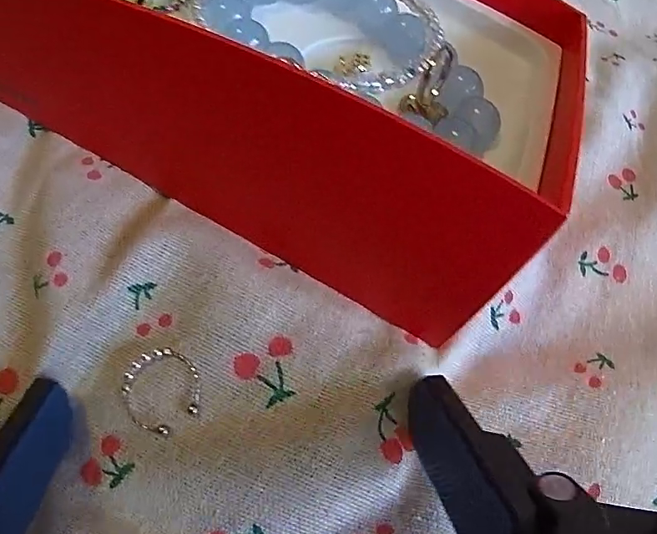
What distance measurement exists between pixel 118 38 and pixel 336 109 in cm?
5.1

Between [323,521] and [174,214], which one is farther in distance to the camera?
[174,214]

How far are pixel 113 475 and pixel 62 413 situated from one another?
1.7cm

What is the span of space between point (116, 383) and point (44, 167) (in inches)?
2.68

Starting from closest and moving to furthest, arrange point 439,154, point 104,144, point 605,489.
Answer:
point 439,154 → point 605,489 → point 104,144

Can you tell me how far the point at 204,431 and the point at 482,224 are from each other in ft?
0.23

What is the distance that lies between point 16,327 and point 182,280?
0.139 feet

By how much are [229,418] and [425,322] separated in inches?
1.93

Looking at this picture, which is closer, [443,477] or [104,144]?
[443,477]

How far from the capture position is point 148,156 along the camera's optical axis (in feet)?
0.40

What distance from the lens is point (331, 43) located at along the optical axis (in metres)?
0.12

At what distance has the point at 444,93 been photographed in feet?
0.39

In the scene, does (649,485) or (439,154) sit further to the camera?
(649,485)

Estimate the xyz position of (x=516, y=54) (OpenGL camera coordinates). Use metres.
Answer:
(0.056, 0.059, -0.131)

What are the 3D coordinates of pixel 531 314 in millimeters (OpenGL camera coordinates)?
(55, -13, -132)

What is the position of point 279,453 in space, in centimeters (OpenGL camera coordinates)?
(-0.9, -3.9, -10.4)

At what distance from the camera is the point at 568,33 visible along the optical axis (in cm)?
13.1

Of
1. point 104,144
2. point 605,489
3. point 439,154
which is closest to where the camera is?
point 439,154

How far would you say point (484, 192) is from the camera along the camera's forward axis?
8.4cm

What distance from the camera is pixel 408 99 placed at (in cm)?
11.6

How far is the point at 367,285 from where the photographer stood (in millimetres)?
118

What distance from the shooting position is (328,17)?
0.419ft

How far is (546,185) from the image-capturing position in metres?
0.10
